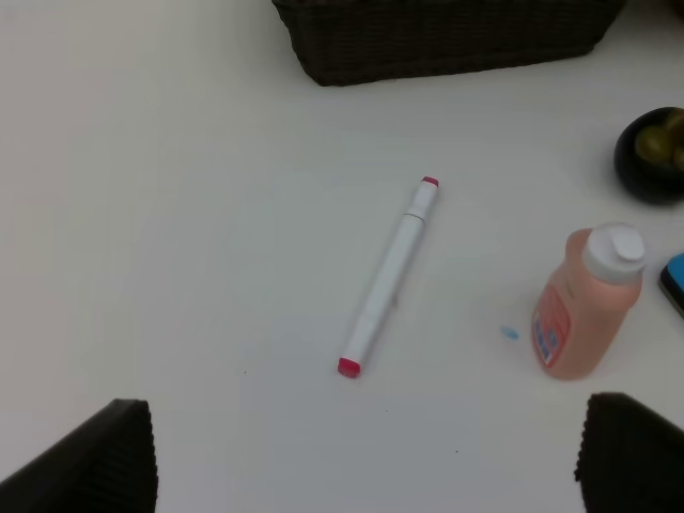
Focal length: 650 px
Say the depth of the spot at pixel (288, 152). 46.4 cm
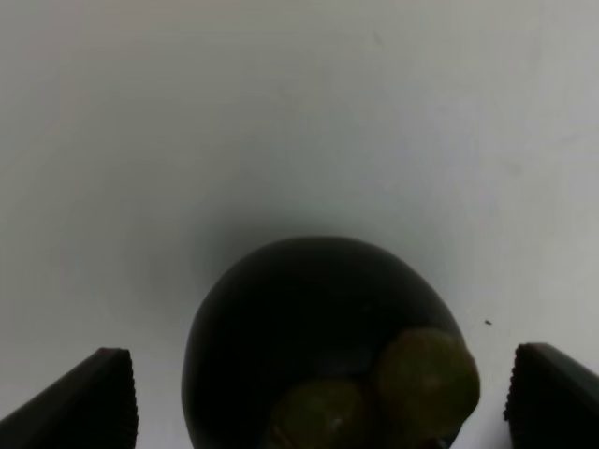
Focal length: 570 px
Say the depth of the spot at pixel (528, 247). 15.1 cm
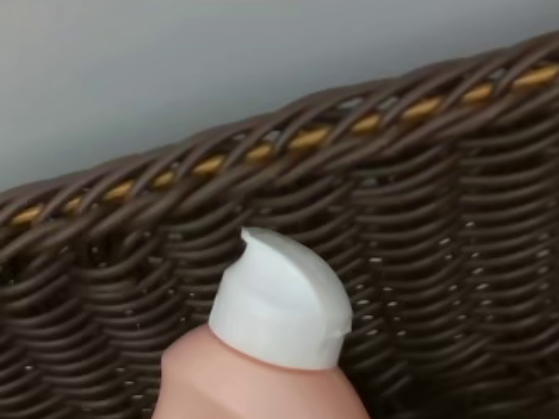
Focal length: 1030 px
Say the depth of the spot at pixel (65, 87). 23.6 cm
